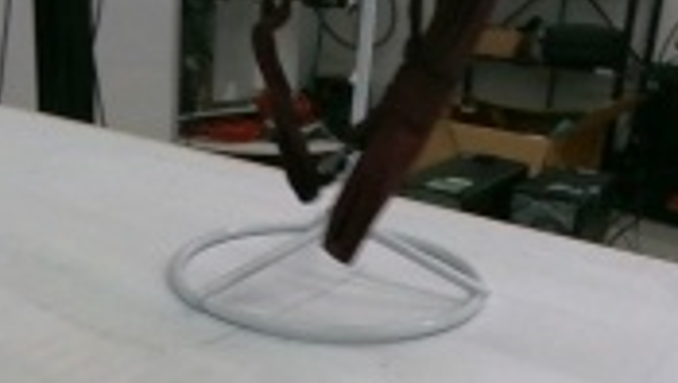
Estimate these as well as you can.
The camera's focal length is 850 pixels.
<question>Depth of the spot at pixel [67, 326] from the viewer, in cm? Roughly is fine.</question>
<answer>30 centimetres</answer>
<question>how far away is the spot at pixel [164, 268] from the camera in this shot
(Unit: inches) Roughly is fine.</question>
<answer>15 inches</answer>
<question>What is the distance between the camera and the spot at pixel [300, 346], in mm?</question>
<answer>308 millimetres</answer>
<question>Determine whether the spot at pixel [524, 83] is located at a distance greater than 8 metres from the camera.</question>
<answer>no</answer>
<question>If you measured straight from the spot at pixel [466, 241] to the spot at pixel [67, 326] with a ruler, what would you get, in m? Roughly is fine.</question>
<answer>0.22 metres</answer>
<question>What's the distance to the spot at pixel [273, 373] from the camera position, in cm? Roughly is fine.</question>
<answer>29 centimetres</answer>
